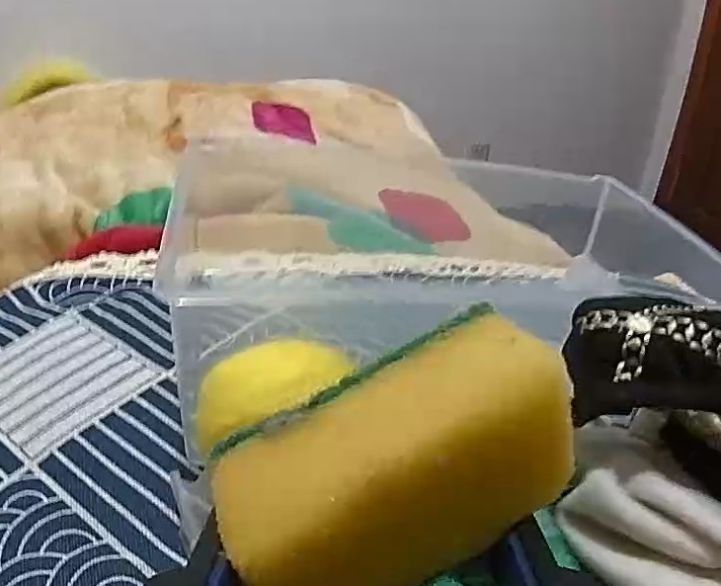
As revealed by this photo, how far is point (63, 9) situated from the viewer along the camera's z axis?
4.074 ft

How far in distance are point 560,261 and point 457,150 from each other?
5.290 feet

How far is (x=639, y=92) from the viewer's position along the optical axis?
82.55 inches

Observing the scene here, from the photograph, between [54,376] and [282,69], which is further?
[282,69]

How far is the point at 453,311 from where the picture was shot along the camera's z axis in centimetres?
18.8

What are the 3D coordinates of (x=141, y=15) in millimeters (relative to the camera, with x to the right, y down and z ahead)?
(-540, -704, 1336)

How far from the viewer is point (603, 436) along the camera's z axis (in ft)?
0.529

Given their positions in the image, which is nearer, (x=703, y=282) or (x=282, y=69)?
(x=703, y=282)

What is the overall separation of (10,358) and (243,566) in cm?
21.4

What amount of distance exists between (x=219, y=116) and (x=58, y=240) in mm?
282

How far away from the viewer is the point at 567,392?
0.094 m

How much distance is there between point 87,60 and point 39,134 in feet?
2.671

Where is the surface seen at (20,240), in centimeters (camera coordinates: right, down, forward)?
(-35.1, -6.3, 55.8)

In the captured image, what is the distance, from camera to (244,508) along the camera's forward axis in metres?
0.090

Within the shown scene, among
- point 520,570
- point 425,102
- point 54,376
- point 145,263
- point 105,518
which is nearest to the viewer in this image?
point 520,570

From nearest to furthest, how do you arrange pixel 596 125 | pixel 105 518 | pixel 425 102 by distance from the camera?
1. pixel 105 518
2. pixel 425 102
3. pixel 596 125

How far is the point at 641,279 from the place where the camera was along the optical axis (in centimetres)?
30.6

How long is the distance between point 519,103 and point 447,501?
6.604ft

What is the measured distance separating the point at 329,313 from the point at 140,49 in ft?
4.784

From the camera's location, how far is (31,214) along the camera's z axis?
1.865ft

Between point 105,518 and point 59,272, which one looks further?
point 59,272

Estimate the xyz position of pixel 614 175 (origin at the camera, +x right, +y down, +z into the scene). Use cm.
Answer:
(101.2, -49.3, 226.7)

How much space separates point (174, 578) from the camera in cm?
8.5
